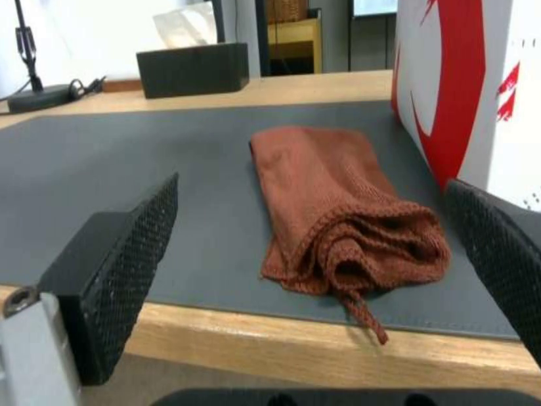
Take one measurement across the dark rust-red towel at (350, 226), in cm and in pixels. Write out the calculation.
True size ≈ 15.1 cm
Endpoints: (258, 174), (441, 277)
Size in the image = √((441 - 258)² + (277 - 174)²) = 210 px
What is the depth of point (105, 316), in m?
0.07
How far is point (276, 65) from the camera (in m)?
2.12
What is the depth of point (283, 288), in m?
0.18
